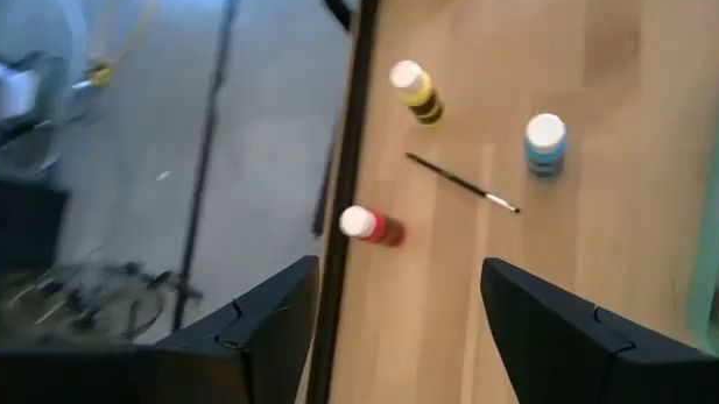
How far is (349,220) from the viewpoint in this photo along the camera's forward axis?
346 millimetres

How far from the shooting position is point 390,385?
1.307 feet

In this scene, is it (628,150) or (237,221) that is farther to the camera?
(237,221)

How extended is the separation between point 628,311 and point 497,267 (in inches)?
12.28

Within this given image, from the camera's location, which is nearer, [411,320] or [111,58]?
[411,320]

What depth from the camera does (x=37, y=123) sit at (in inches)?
97.10

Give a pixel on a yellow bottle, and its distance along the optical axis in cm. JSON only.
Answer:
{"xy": [414, 90], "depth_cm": 35.9}

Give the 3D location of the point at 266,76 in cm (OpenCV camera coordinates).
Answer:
(-42.9, -57.9, 174.7)

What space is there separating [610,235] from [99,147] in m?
2.59

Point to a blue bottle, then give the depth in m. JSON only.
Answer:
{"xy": [543, 144], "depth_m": 0.288}

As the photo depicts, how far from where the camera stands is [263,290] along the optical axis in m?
0.08

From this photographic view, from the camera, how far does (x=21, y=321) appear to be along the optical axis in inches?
54.74

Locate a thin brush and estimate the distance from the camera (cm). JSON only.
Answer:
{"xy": [462, 184], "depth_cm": 40.4}

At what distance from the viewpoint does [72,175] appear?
7.508 ft

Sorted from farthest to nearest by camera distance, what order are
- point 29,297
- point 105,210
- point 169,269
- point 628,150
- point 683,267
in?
point 105,210
point 169,269
point 29,297
point 628,150
point 683,267

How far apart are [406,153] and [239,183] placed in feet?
4.52

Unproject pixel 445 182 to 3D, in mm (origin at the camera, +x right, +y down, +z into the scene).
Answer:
(95, -22, 416)

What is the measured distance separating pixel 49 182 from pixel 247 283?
169.1 cm

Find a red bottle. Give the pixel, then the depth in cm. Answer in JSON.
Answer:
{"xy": [371, 225], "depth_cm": 34.8}

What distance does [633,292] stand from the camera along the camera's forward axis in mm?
323

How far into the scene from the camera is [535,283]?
8.5 cm
